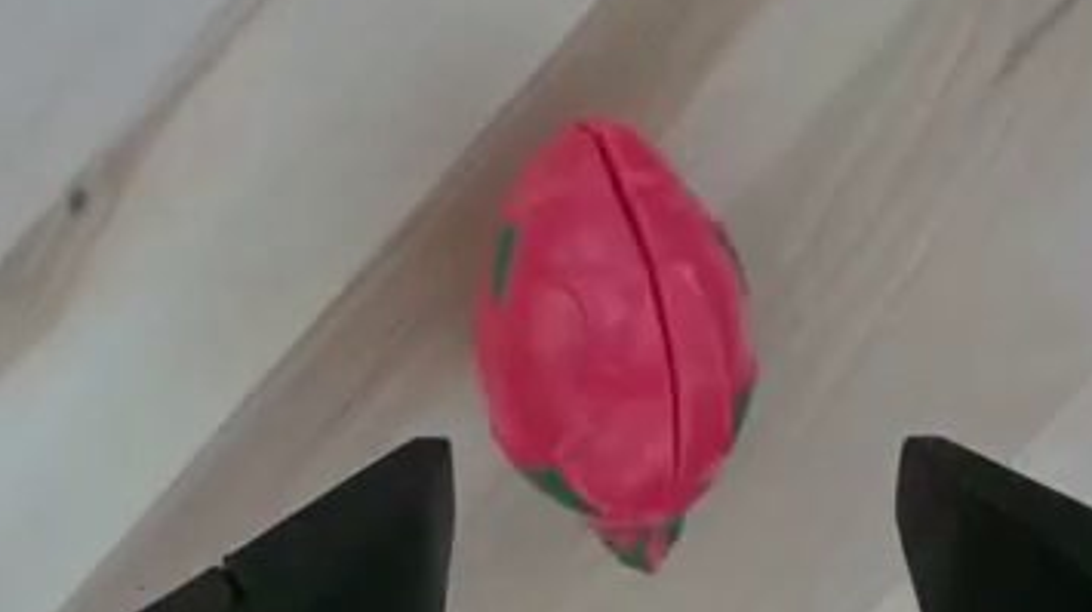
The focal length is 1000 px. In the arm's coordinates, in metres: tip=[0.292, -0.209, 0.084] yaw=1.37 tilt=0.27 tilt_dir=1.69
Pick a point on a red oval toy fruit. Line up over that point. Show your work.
Red oval toy fruit: pixel (619, 370)
Where the gripper would land: (600, 383)
Error right in the picture ≈ 0.003 m
Error up in the picture ≈ 0.002 m
Picture right, in the arm's axes = (cos(yaw), sin(yaw)) = (cos(1.37), sin(1.37)) = (0.199, 0.980)
Picture up, in the arm's axes = (-sin(yaw), cos(yaw)) = (-0.980, 0.199)
Move = error right × picture right + error up × picture up = 0.003 × (0.199, 0.980) + 0.002 × (-0.980, 0.199) = (-0.001, 0.003) m
New position = tip + move = (0.292, -0.209) + (-0.001, 0.003) = (0.291, -0.206) m
Distance to move = √((-0.001)² + 0.003²) = 0.003 m
Lined up already (within 0.02 m)? 0.003 < 0.02, so yes
